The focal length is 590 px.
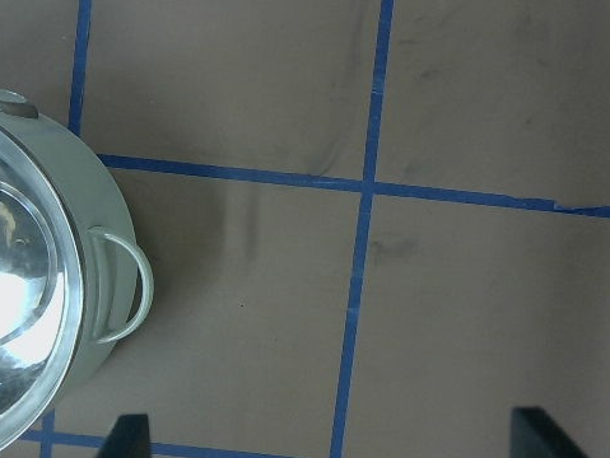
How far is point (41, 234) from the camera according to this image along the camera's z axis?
38.3 cm

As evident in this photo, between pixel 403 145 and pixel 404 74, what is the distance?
5.8cm

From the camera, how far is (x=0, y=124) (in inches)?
13.77

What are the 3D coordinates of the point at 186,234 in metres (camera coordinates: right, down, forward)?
(-0.098, 0.005, 0.485)

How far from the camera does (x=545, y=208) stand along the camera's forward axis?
1.610ft

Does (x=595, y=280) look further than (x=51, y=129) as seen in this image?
Yes

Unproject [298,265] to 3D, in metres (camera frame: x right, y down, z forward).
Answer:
(-0.005, 0.030, 0.490)

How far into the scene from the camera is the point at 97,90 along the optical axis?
47.0cm

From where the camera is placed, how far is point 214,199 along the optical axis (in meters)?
0.482

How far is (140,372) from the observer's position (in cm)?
49.7

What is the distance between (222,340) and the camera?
1.626 ft

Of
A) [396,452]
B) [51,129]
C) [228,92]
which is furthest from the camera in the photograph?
[396,452]

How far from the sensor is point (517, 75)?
47.8 centimetres

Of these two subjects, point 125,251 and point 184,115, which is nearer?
point 125,251

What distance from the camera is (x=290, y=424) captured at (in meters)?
0.505

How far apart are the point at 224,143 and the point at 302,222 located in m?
0.091

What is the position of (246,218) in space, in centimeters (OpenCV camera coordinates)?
(-4.8, -0.9, 48.5)

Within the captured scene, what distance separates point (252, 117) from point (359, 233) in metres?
0.130

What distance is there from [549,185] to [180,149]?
11.99 inches

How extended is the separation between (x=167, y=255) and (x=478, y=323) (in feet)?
0.869

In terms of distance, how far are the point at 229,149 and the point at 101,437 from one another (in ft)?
0.877

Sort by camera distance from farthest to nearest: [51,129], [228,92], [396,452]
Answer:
[396,452] > [228,92] > [51,129]

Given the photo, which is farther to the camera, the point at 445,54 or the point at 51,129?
the point at 445,54
